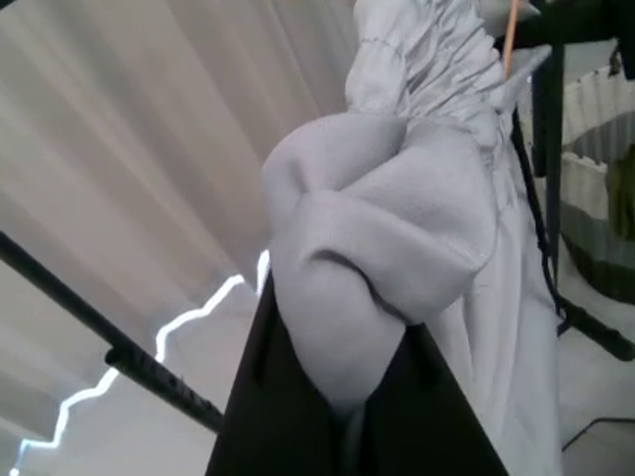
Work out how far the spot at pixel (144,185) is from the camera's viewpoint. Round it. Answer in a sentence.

The depth of the spot at pixel (144,185) is 125 centimetres.

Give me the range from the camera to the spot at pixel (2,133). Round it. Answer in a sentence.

The distance between the lens and the spot at pixel (2,133) is 99 centimetres.

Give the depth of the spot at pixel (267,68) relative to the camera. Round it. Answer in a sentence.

Looking through the camera, the spot at pixel (267,68) is about 127 centimetres away.

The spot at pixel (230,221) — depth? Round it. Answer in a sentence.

In this image, the depth of the spot at pixel (230,221) is roughly 146 centimetres.

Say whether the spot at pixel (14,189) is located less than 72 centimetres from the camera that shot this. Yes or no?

No

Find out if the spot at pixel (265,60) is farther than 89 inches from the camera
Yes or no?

No

